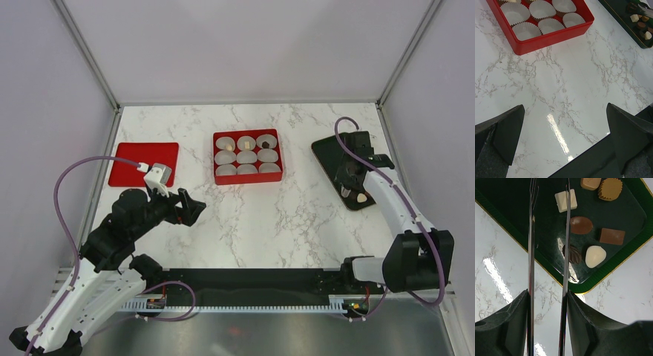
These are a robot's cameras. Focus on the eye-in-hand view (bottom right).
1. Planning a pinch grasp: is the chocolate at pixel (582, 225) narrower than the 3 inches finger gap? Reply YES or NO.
YES
